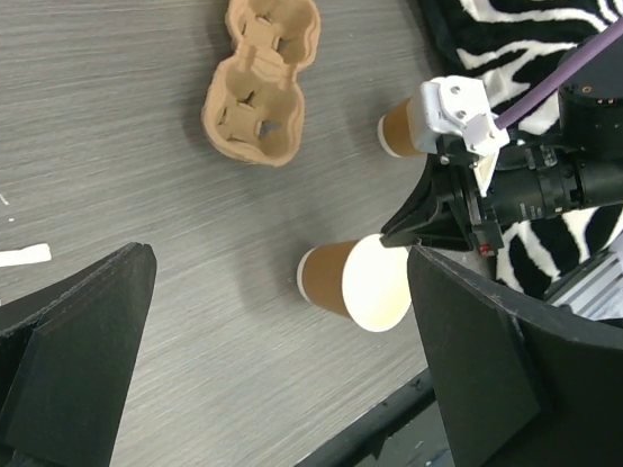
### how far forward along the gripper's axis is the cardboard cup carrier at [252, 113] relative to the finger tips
Around 0.297 m forward.

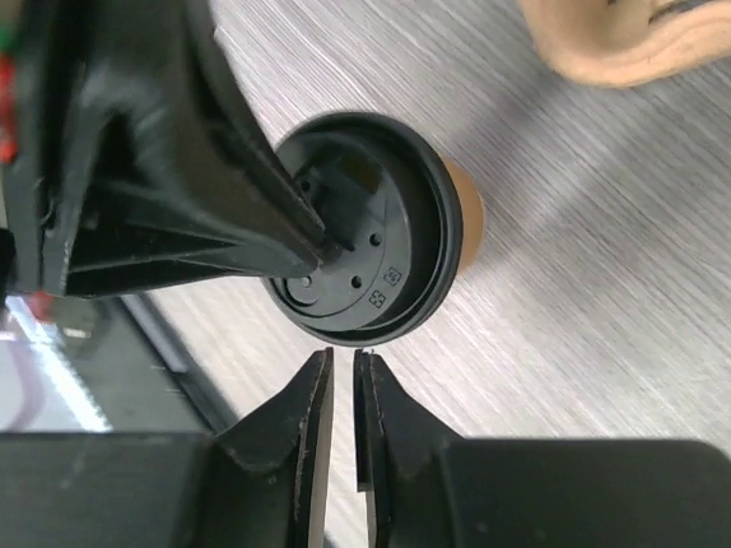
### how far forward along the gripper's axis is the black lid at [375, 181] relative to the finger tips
Around 0.057 m forward.

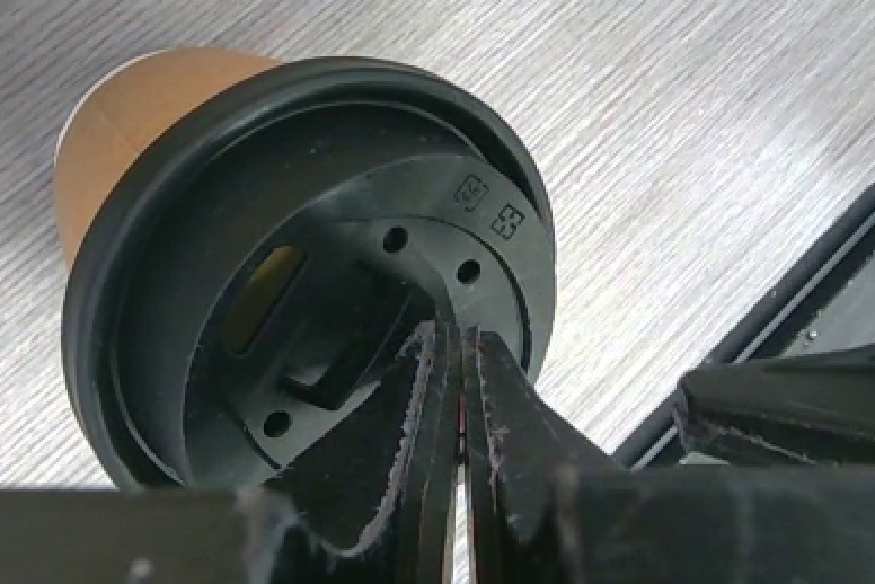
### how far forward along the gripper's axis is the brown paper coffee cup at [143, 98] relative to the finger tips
Around 0.051 m forward.

